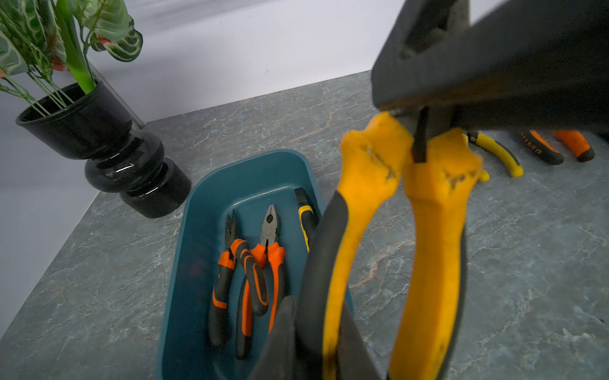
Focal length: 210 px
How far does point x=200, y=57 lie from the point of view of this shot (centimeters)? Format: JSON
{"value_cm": 50.0}

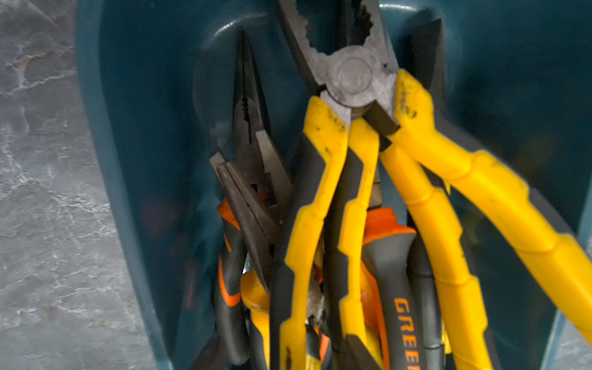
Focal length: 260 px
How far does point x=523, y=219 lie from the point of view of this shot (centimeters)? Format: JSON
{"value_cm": 8.5}

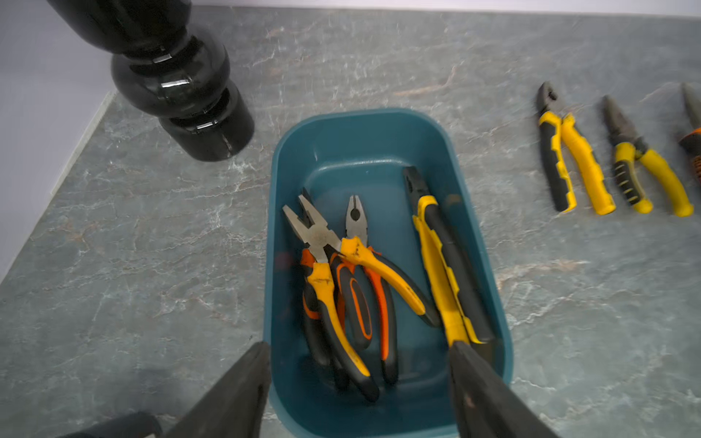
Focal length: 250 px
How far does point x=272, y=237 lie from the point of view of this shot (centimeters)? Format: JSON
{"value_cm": 19.5}

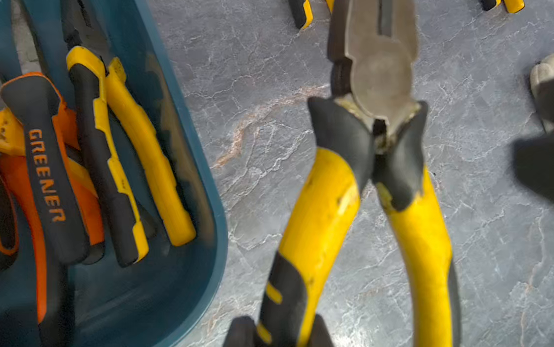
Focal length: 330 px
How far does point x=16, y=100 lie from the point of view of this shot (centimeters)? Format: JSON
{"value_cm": 16.1}

